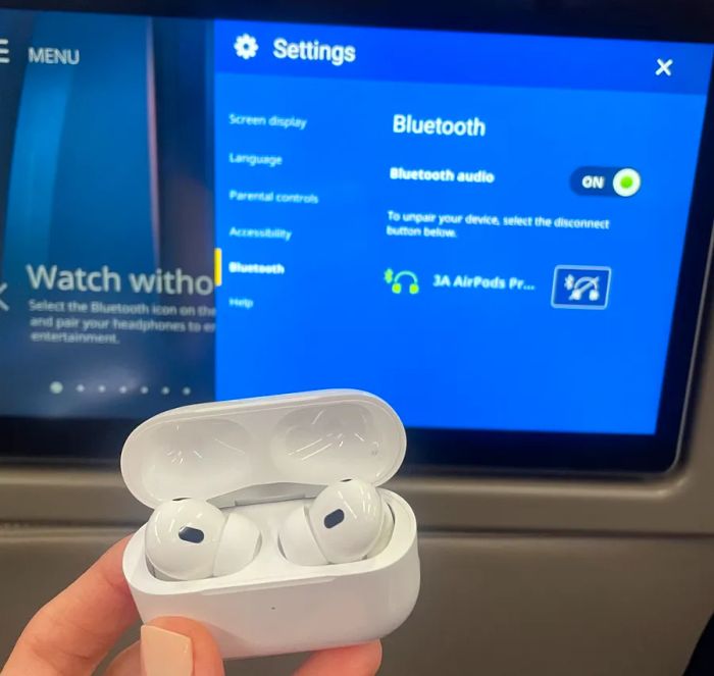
the silicone ear tip located at [300, 540]–the open charging case lid located at [262, 449] distance: 24 mm
measured distance the white earbud located at [198, 540] to the spot at [356, 569]: 32 mm
the open charging case lid camera depth: 264 mm
depth reading for the white earbud located at [198, 540]: 245 mm
